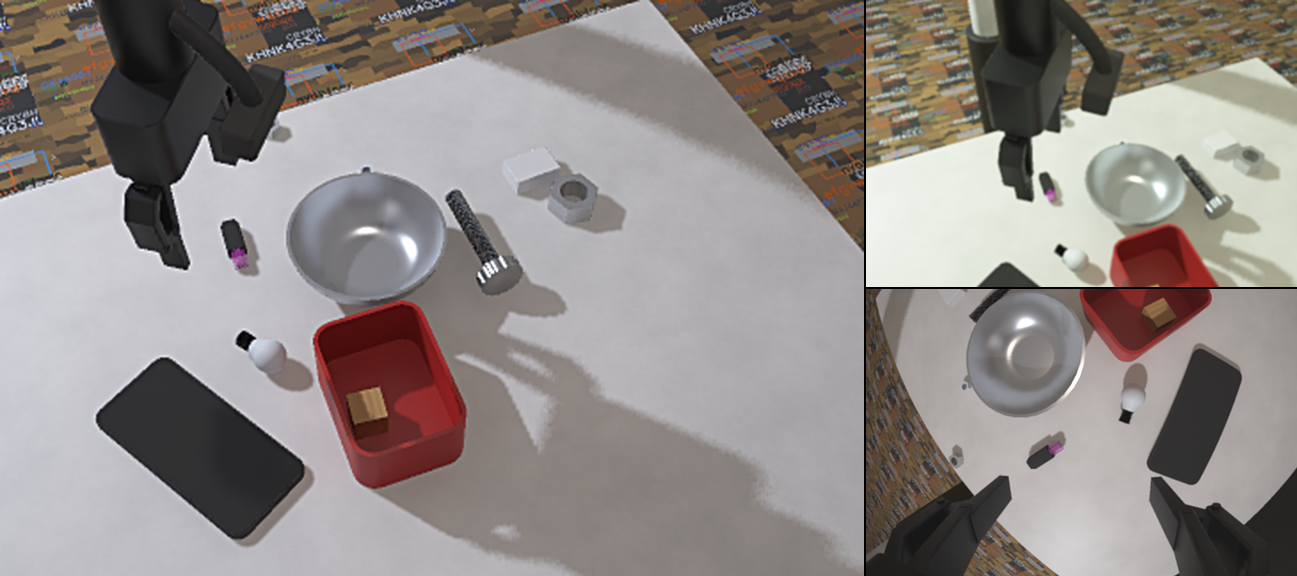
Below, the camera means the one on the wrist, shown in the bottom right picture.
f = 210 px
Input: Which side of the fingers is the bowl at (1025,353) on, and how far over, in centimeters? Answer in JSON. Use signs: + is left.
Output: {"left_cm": 7.1}
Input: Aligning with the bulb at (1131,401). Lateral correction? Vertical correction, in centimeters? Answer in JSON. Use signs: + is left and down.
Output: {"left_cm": -4.7, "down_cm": -5.2}
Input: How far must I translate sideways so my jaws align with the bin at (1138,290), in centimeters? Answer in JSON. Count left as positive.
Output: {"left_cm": -6.2}
